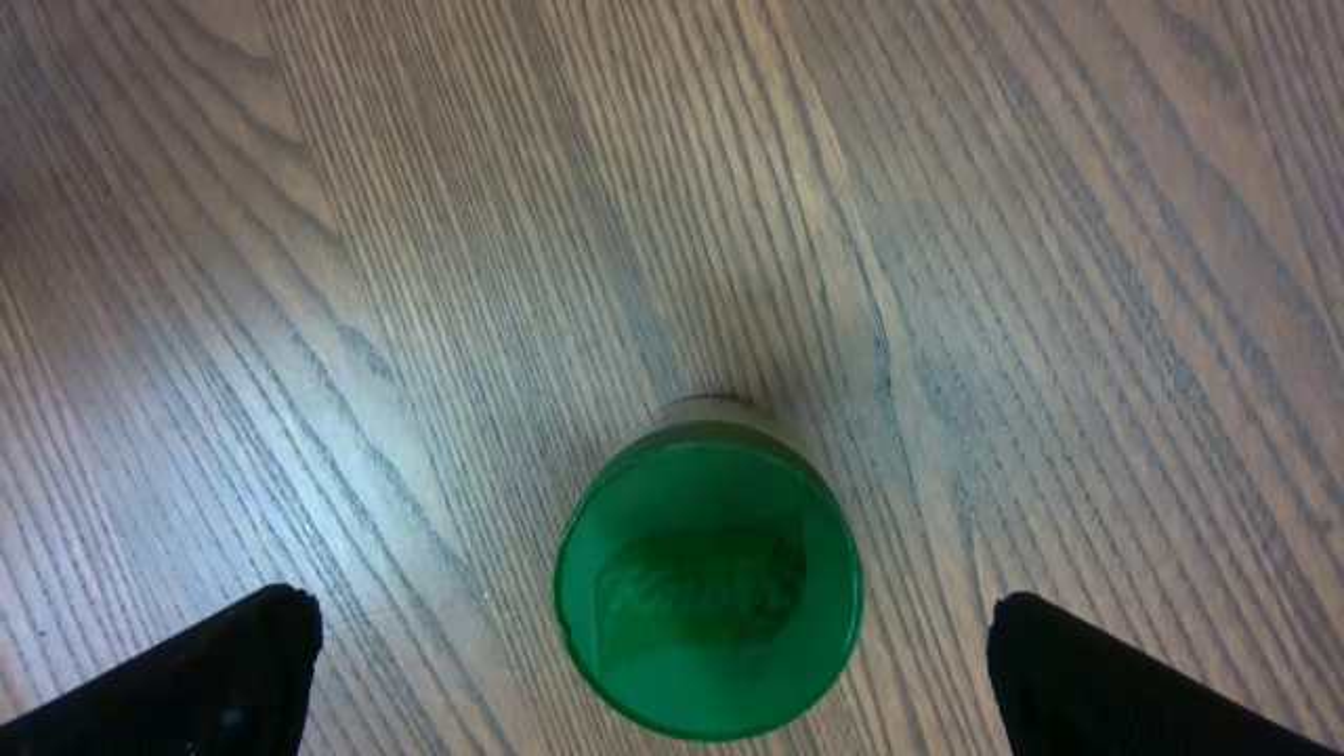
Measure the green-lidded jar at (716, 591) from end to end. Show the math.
True span ≈ 6.5 cm
Opposite edges: (605, 468), (815, 700)
Span in the image = sqrt((815 - 605)^2 + (700 - 468)^2) = 313 px
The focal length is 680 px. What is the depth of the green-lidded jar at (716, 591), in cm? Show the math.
Depth = focal length * true span / span in the image = 680 * 6.5 / 313 = 14.1 cm
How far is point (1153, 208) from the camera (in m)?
0.209
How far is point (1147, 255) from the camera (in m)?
0.210
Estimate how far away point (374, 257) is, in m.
0.232
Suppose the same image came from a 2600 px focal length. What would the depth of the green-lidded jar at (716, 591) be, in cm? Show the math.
Depth = focal length * true span / span in the image = 2600 * 6.5 / 313 = 54.0 cm
